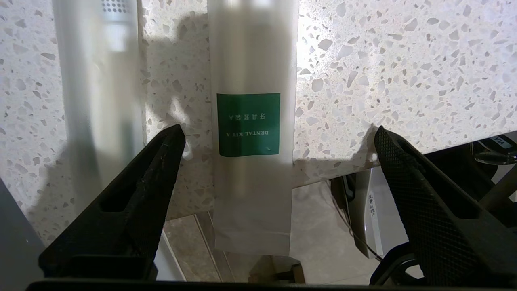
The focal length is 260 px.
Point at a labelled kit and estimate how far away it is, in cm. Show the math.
Pixel: (250, 125)
Opposite edges: (212, 127), (293, 127)
Size in pixels = 293 - 212 = 81 px
Actual size ~ 3.6 cm
Depth = focal length * actual size / size in pixels = 260 * 3.6 / 81 = 11.6 cm
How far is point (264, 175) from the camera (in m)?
0.124
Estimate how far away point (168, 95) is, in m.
0.123
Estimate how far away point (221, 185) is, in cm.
12.8
